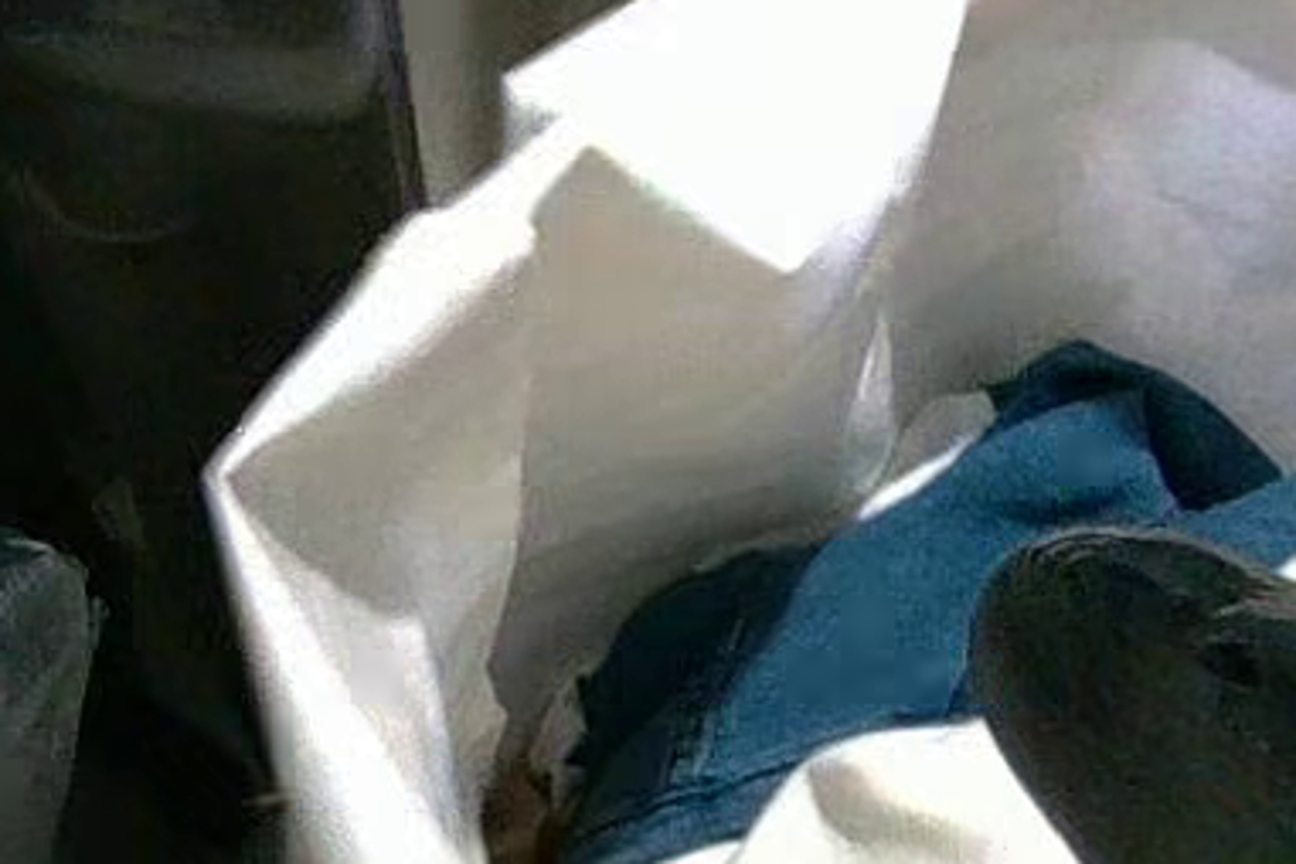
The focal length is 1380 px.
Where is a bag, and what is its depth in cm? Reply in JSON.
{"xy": [1134, 45], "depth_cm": 30.8}
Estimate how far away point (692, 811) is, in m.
0.313
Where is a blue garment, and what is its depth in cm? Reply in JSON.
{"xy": [780, 654], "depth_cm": 33.3}
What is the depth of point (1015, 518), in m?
0.345
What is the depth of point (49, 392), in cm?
29.1
